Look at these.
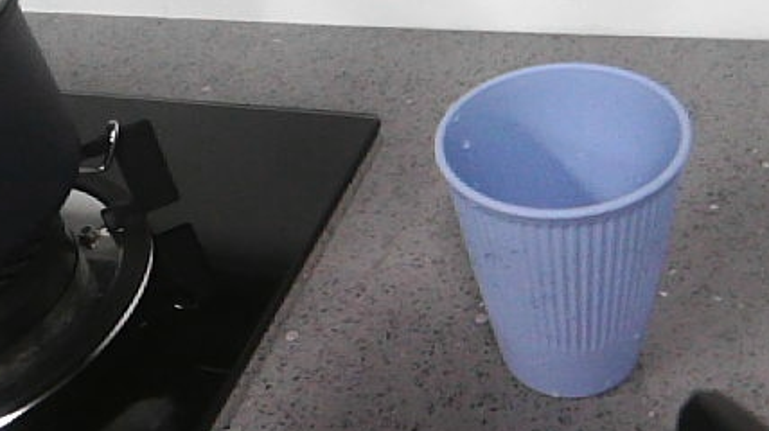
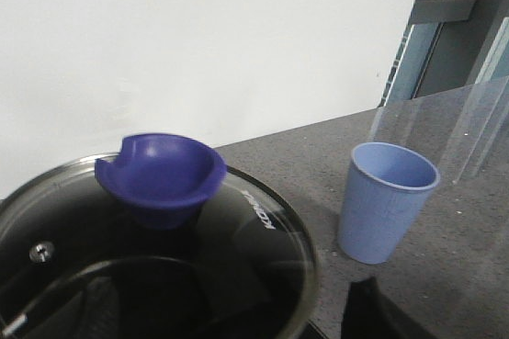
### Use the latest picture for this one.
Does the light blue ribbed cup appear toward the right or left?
right

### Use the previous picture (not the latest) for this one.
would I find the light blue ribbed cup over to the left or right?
right

